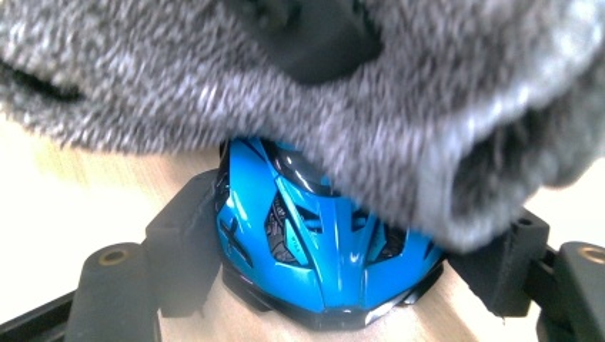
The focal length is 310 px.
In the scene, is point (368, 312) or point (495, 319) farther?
point (495, 319)

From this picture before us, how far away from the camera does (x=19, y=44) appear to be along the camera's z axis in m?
0.069

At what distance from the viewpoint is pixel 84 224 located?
0.108 metres

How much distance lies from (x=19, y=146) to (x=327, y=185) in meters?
0.133

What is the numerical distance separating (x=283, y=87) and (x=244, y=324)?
0.226ft

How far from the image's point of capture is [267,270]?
0.069 meters

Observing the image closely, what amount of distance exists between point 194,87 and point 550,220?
12.1 cm

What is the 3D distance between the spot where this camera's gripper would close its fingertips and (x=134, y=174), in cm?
7.3

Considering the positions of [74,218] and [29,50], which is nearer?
[29,50]

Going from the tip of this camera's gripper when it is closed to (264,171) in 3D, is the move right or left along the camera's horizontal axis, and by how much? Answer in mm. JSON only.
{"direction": "left", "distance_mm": 18}

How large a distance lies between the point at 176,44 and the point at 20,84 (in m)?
0.046

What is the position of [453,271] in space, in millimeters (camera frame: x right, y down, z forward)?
(48, 32, 98)

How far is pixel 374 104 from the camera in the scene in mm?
61

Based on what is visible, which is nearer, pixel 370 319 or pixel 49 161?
pixel 370 319

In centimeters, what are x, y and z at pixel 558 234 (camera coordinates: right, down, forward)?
(8.6, 2.1, 10.3)

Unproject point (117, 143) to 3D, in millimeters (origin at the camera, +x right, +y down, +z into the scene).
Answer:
(-50, -7, 83)

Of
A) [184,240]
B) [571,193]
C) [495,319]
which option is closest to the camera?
[184,240]

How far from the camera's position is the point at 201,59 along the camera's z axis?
2.66 inches

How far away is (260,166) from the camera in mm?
78

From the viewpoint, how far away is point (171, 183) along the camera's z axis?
116 millimetres

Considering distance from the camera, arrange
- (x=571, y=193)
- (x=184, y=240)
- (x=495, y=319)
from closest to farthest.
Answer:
(x=184, y=240)
(x=495, y=319)
(x=571, y=193)

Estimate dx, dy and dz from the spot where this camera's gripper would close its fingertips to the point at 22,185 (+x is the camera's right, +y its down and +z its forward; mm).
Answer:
(-115, -1, 4)

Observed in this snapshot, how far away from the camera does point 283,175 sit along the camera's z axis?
0.250 ft

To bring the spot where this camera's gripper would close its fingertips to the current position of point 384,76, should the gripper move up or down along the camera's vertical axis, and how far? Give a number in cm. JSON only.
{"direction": "up", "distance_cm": 2.5}

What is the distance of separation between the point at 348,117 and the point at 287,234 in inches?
1.18

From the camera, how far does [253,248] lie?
0.070 m

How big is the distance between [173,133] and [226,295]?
0.166ft
